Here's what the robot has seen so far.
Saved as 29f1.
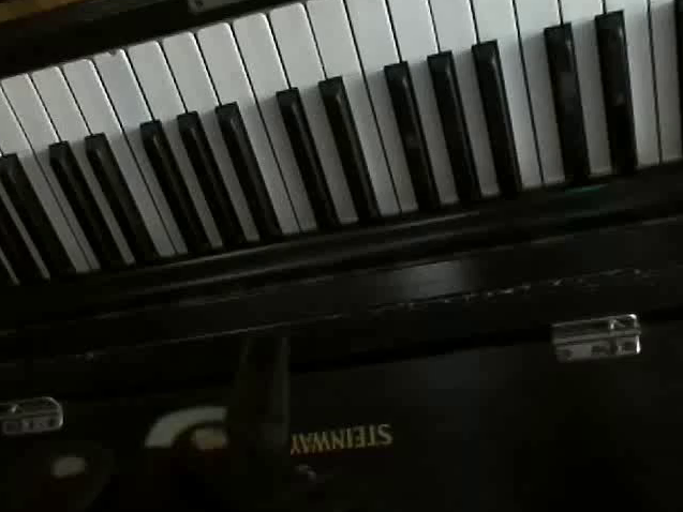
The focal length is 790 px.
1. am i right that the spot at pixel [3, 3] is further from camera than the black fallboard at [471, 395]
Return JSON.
{"result": true}
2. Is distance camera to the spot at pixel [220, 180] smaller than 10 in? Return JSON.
{"result": false}
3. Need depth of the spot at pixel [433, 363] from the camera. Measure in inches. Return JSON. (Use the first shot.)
{"result_in": 17.5}
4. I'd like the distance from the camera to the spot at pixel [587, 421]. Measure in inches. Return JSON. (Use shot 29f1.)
{"result_in": 15.5}
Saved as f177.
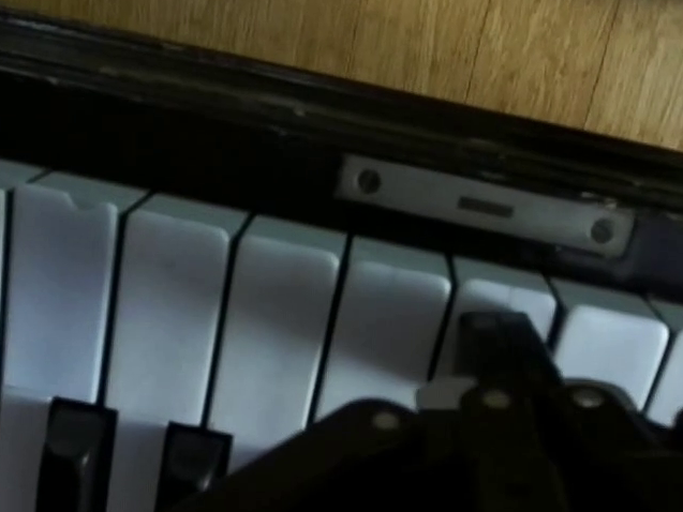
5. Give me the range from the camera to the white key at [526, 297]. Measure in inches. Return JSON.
{"result_in": 6.6}
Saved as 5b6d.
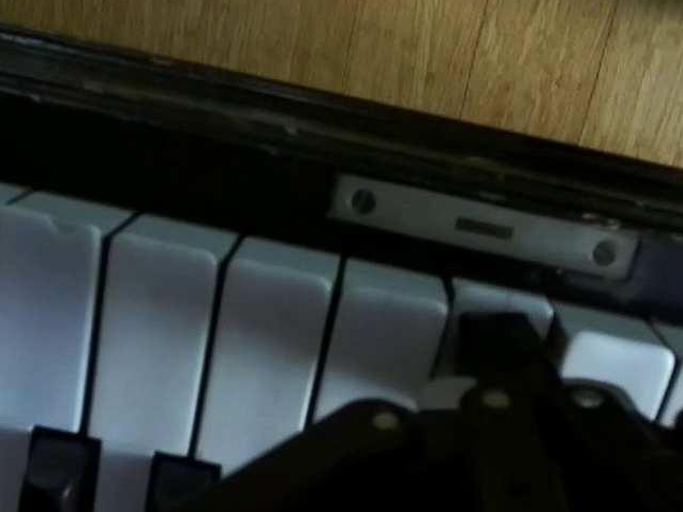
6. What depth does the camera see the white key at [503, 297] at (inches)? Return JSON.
{"result_in": 6.7}
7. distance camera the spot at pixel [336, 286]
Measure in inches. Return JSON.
{"result_in": 6.4}
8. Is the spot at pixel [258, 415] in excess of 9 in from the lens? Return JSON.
{"result": false}
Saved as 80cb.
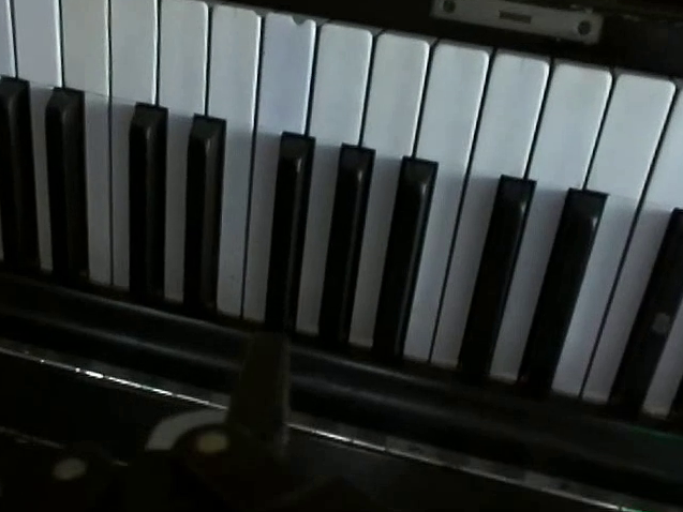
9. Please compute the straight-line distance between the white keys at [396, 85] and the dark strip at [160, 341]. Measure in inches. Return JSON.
{"result_in": 6.4}
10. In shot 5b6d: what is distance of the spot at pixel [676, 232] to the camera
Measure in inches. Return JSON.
{"result_in": 6.8}
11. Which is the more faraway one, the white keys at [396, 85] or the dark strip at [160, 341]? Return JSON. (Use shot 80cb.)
{"result": "dark strip"}
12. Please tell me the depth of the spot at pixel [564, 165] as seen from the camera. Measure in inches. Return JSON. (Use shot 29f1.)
{"result_in": 19.3}
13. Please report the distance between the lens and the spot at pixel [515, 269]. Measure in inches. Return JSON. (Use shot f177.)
{"result_in": 7.2}
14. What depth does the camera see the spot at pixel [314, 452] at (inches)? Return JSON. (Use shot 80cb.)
{"result_in": 12.8}
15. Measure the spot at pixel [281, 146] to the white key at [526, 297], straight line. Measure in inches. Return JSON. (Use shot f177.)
{"result_in": 2.5}
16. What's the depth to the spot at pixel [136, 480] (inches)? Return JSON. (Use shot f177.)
{"result_in": 7.2}
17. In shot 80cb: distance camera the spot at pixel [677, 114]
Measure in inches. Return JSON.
{"result_in": 11.9}
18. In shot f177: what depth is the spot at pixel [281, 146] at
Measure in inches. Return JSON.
{"result_in": 7.0}
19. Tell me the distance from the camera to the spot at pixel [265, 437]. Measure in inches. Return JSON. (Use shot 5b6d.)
{"result_in": 6.6}
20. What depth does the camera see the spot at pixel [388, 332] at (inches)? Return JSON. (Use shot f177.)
{"result_in": 6.7}
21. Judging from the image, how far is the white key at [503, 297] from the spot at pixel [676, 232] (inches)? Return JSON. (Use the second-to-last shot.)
{"result_in": 1.6}
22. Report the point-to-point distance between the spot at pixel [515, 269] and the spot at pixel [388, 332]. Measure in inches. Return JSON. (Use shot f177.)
{"result_in": 1.4}
